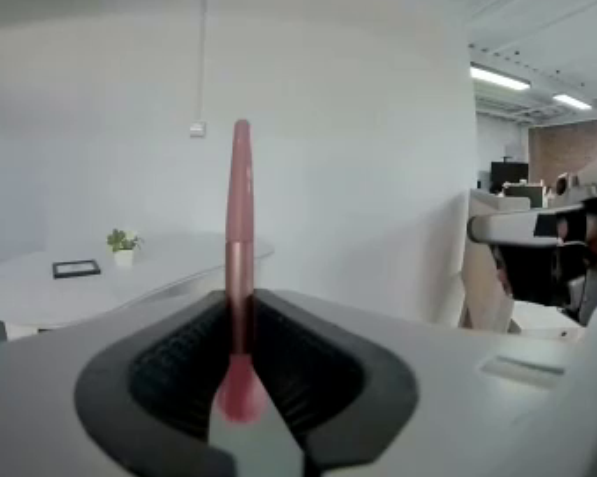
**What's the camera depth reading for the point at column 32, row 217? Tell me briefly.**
About 115 cm.

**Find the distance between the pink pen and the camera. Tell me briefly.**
That's 11 cm.

